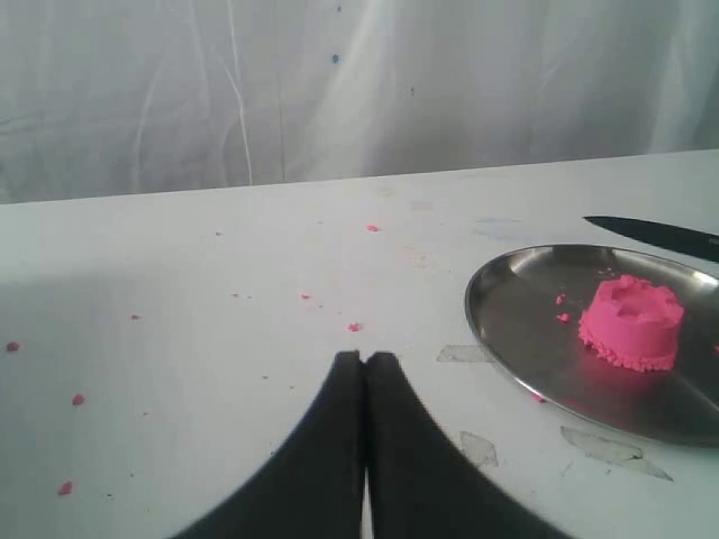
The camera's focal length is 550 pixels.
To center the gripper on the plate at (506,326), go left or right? right
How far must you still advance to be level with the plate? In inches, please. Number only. 11.0
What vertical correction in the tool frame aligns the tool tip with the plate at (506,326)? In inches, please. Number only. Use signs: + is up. -5.4
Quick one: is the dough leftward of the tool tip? Nope
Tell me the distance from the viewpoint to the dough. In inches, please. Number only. 15.5
